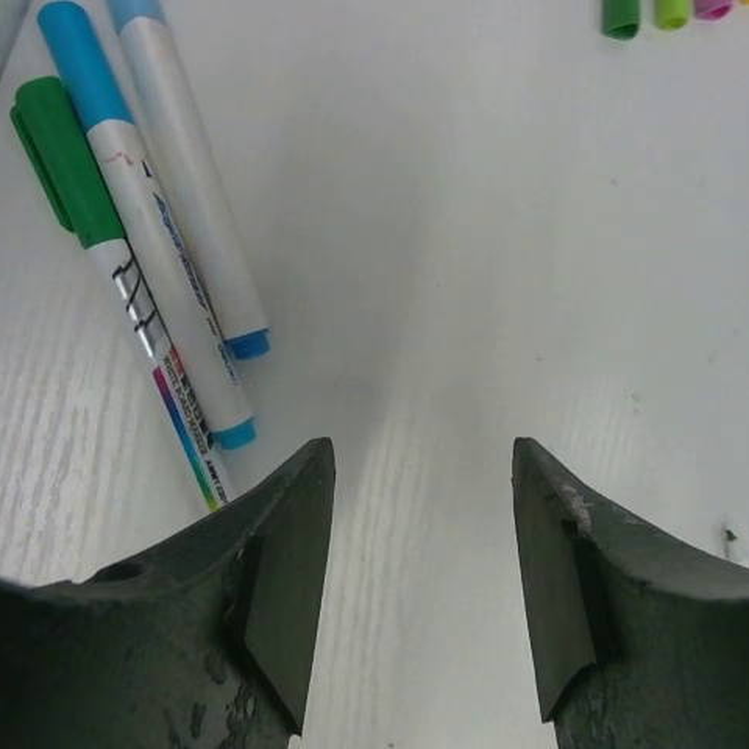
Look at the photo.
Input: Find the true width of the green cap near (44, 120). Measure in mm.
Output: ~15mm
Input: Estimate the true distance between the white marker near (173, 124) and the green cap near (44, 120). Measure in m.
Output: ~0.03m
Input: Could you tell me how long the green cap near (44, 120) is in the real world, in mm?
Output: ~41mm
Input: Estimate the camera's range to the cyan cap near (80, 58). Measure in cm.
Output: ~15cm
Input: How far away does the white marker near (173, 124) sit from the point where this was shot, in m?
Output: ~0.16m
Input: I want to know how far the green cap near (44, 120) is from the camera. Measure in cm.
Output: ~15cm
